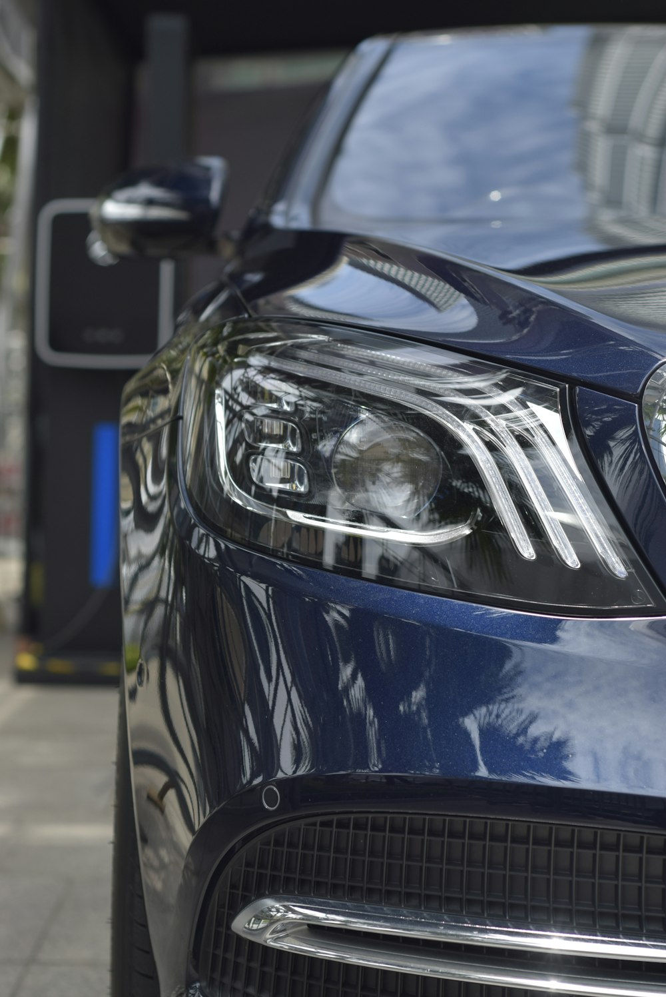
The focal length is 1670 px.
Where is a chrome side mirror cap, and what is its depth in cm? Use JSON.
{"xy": [162, 209], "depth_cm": 249.2}
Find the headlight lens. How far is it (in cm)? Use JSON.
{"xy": [401, 466], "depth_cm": 177.2}
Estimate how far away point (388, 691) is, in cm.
168.7
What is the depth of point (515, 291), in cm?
186.9
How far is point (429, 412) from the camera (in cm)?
177.7
